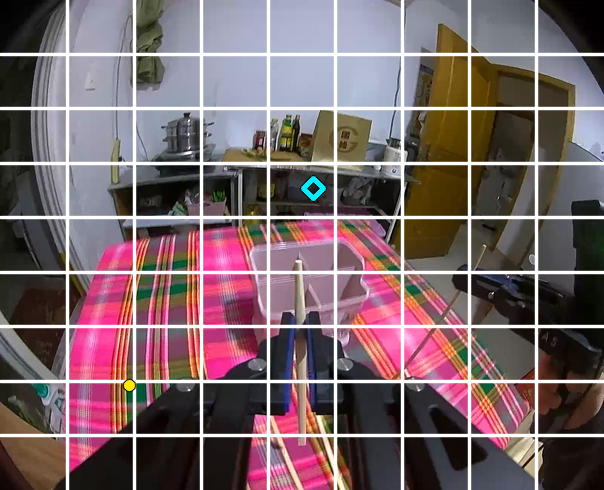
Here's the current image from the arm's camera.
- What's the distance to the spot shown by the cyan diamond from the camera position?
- ~5 ft.
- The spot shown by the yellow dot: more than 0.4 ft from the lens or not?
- Yep.
